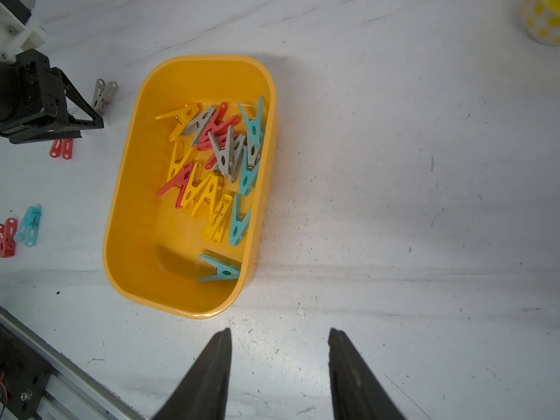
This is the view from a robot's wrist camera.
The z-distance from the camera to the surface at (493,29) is 25.0 centimeters.
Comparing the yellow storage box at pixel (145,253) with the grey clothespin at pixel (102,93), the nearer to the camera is the yellow storage box.
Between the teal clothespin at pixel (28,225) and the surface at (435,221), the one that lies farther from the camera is the teal clothespin at pixel (28,225).
